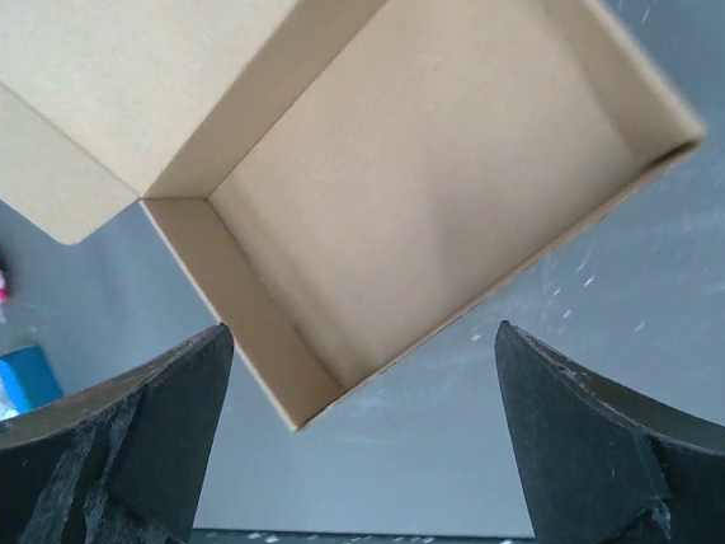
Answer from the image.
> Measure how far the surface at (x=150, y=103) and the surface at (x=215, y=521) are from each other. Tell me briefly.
It comes to 0.334 m.
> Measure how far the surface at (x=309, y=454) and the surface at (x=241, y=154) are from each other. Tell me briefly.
It comes to 0.225 m.
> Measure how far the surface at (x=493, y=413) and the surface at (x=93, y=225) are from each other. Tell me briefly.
It comes to 0.282 m.
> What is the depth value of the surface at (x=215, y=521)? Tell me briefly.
Close to 0.421 m.
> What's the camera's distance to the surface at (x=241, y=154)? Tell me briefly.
Maybe 0.353 m.
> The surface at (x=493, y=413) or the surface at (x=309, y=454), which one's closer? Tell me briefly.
The surface at (x=493, y=413) is closer.
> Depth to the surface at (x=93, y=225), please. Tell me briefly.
0.320 m, roughly.
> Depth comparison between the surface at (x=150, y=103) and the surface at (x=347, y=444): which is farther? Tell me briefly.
The surface at (x=347, y=444), it's more distant.
